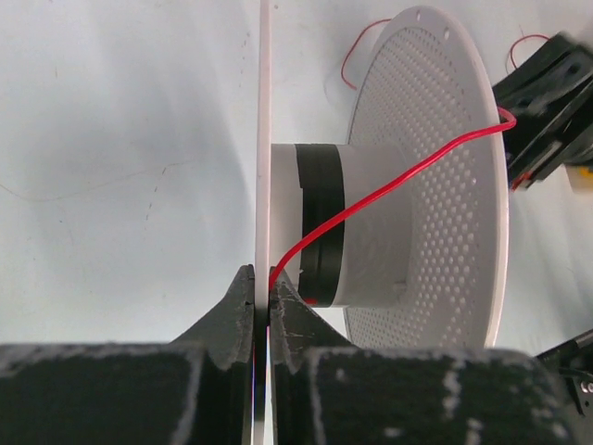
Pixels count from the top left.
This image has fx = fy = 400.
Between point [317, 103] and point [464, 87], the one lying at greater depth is point [317, 103].
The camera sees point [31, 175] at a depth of 32.6 centimeters.
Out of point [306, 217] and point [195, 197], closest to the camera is point [306, 217].
